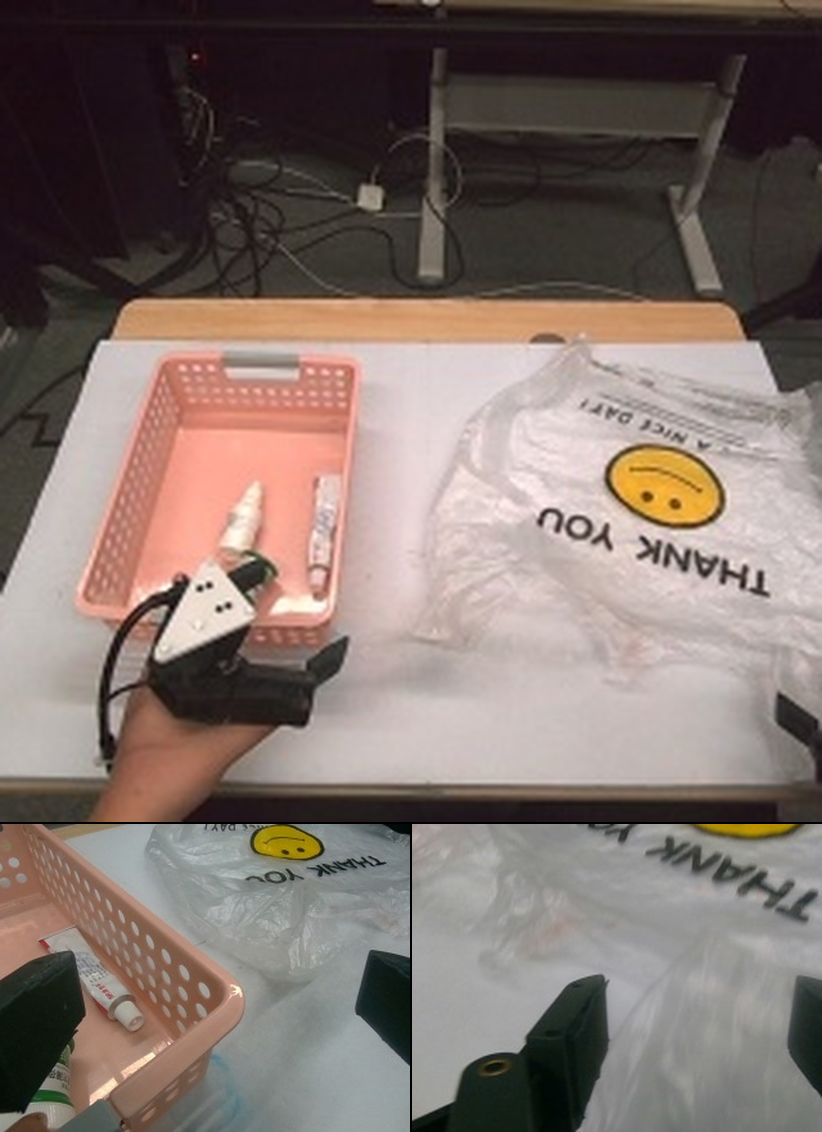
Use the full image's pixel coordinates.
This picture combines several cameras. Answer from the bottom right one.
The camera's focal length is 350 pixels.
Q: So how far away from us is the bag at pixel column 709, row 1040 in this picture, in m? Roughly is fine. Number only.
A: 0.15
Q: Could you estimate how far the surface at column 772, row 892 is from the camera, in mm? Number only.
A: 198
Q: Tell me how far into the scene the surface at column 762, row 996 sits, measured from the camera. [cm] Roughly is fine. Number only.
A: 15
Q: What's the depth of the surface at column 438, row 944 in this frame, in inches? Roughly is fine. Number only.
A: 9
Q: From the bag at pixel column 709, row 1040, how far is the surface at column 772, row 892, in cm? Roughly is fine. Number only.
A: 11
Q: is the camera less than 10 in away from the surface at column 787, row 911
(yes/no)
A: yes
